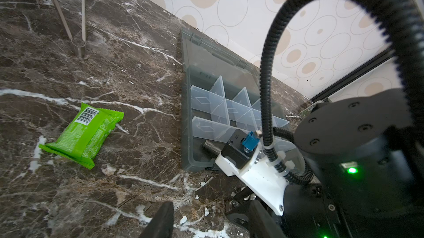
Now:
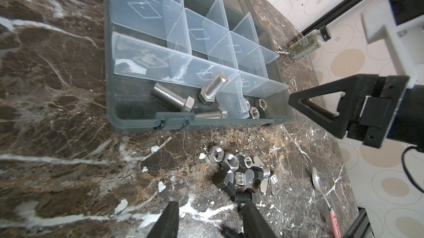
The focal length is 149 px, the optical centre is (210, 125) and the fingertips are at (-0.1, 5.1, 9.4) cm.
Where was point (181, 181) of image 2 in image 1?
[219, 210]
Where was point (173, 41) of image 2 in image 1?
[216, 114]
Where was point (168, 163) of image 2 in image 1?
[210, 196]
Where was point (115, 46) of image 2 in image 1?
[193, 122]
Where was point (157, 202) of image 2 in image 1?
[203, 222]
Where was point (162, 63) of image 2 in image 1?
[212, 129]
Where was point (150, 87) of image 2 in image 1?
[201, 143]
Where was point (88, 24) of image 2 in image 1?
[172, 107]
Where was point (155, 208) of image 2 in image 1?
[202, 227]
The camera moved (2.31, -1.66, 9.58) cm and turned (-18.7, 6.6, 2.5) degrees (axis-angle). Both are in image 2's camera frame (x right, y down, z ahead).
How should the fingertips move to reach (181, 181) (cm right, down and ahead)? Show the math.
In image 1: (219, 210)
Lens distortion: small, but non-square pixels can throw off triangulation
Depth ≈ 17.8 cm
Right of the camera ≈ -3.4 cm
Down from the camera ≈ 6.2 cm
Offset = (right, down, depth) - fingertips = (-3.4, 6.2, 17.8) - (-0.1, 5.1, 9.4) = (-3.3, 1.1, 8.4) cm
If I closed now, would that point be between the fingertips? no
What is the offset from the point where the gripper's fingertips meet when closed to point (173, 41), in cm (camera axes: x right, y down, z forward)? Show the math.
In image 1: (216, 114)
Lens distortion: small
Corrected for the turn = (216, 114) rotated by (18.7, -6.6, -2.5) degrees = (197, 62)
Disparity in x = 197 - 173 = 24 px
Pixels from centre = 197 - 210 = -13 px
Depth = (focal length · move right - pixels from centre · move ahead) / disparity = (149 · 2.31 - (-13) · 9.58) / 24 = (344.19 - (-124.54)) / 24 = 468.73 / 24 = 19.5 cm
Right of the camera ≈ -4.8 cm
Down from the camera ≈ -10.4 cm
Offset = (right, down, depth) - fingertips = (-4.8, -10.4, 19.5) - (-0.1, 5.1, 9.4) = (-4.7, -15.5, 10.1) cm
If I closed now, would that point be between the fingertips? no
